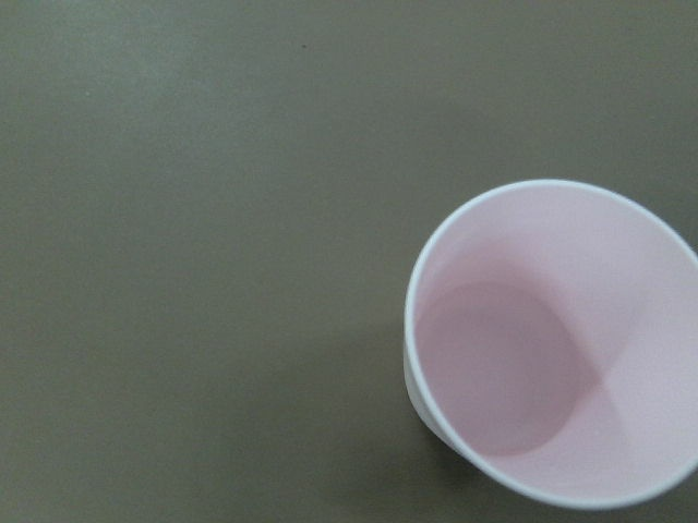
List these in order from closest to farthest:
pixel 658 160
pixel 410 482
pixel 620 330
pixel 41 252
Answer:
pixel 620 330 → pixel 410 482 → pixel 41 252 → pixel 658 160

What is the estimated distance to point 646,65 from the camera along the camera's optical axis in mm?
247

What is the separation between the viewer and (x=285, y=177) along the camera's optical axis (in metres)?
0.222

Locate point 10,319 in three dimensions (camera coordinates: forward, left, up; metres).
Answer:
(0.198, 0.133, -0.022)

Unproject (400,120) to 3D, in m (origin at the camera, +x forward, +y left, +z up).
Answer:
(0.233, -0.024, 0.066)

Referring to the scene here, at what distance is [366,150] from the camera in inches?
8.95

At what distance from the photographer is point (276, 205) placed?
217 mm

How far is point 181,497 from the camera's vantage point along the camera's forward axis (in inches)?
7.05

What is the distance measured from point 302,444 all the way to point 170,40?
7.74 inches

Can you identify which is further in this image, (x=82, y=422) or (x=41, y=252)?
(x=41, y=252)

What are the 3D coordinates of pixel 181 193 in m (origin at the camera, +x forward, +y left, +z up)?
(0.218, 0.072, 0.031)

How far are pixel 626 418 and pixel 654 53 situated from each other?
196mm

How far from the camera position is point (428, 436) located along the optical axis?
188mm

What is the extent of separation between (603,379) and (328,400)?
95mm

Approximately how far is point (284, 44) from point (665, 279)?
19.5cm

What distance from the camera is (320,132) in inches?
9.05

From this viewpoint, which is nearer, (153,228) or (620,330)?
(620,330)

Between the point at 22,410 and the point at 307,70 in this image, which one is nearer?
the point at 22,410

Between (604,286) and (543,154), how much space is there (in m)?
0.093

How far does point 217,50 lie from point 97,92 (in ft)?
0.193

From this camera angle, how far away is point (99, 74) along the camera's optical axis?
0.780ft

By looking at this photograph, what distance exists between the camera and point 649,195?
22.4 cm

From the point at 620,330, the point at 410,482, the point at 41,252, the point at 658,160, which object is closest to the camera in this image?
the point at 620,330
